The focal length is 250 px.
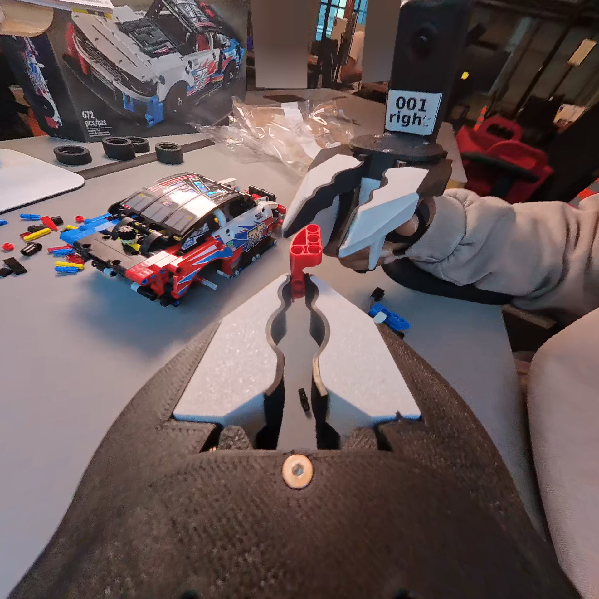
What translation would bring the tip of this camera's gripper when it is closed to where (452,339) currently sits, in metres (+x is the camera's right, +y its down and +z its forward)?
(0.163, 0.057, 0.115)

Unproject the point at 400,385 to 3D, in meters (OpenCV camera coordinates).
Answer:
(0.029, 0.025, 0.072)

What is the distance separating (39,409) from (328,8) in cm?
564.7

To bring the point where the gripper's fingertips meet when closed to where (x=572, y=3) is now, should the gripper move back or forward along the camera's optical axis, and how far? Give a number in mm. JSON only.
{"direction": "forward", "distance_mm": 3531}

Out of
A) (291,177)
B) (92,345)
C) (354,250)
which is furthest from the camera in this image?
(291,177)

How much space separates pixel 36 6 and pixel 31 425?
41.5 cm

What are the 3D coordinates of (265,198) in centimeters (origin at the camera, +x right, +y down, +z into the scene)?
(-4.4, -13.4, 33.2)

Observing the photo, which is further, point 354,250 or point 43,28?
point 43,28

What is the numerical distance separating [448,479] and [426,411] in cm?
1.6

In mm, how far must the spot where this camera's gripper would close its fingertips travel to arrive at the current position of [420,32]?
174

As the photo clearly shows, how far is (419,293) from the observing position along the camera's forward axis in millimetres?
314

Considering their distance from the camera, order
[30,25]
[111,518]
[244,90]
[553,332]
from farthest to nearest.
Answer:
[244,90], [553,332], [30,25], [111,518]

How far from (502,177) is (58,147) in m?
1.132

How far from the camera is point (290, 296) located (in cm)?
12.9

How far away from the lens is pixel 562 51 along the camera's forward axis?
394.9 centimetres

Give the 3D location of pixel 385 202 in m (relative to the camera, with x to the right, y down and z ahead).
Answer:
(0.047, -0.053, 0.139)

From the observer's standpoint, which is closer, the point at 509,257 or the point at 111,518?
the point at 111,518

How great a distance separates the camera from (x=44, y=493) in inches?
5.23

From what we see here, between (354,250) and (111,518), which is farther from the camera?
(354,250)

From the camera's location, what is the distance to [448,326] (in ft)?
0.920

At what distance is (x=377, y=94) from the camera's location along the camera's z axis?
2.337 m

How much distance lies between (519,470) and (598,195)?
13.30 inches

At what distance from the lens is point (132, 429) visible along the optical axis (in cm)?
6.1

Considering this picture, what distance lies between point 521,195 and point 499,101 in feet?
17.386

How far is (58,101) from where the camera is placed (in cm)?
39.8

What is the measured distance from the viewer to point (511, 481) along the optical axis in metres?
0.052

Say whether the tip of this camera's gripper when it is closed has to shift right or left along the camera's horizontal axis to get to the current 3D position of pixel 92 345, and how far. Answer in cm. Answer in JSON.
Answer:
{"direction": "left", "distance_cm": 15.9}
